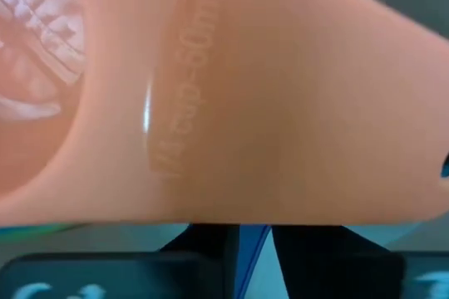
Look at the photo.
the orange plastic measuring cup @ [234, 108] offset from fingertips = 9mm to the left, 44mm up and 35mm back.
